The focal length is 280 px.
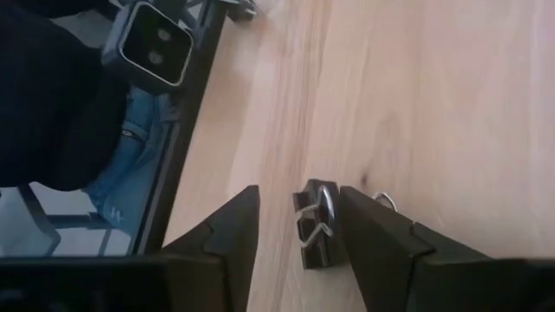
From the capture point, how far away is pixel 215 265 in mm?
55

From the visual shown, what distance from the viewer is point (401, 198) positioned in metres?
0.104

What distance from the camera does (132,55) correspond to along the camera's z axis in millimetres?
164

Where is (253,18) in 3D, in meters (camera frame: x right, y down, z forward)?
(-0.016, -0.096, 0.195)

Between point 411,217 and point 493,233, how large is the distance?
0.078 ft

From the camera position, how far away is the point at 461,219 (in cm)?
9.2

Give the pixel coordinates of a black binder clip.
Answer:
(314, 223)

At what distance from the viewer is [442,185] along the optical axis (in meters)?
0.098

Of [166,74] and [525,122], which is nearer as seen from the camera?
[525,122]

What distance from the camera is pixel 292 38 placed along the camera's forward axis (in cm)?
16.6

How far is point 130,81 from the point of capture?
0.177m

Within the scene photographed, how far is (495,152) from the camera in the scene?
92mm

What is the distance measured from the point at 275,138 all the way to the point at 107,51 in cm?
11.5

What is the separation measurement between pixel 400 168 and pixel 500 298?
0.236ft

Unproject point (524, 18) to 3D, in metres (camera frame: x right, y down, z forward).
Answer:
(0.090, -0.050, 0.101)

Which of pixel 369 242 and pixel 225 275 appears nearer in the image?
pixel 225 275

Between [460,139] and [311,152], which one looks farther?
[311,152]

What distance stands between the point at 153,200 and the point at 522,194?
0.613ft
